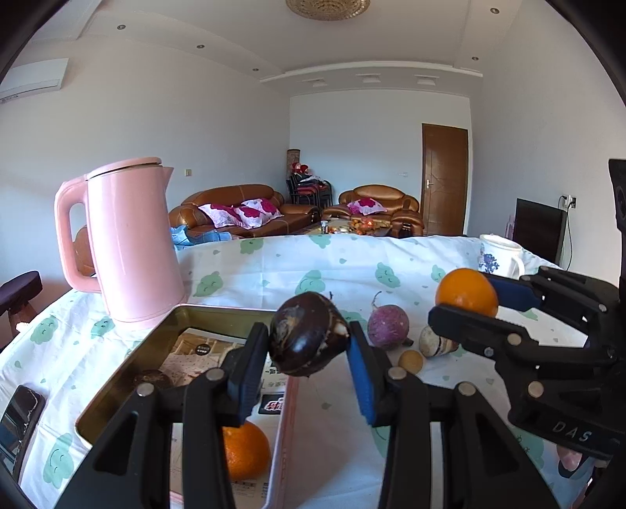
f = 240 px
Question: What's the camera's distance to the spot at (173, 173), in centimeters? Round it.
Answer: about 232 centimeters

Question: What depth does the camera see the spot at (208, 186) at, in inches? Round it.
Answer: about 112 inches

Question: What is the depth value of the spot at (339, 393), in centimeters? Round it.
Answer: about 20 centimeters

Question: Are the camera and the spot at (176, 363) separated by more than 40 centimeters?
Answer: no

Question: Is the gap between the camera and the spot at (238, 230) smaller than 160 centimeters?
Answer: no

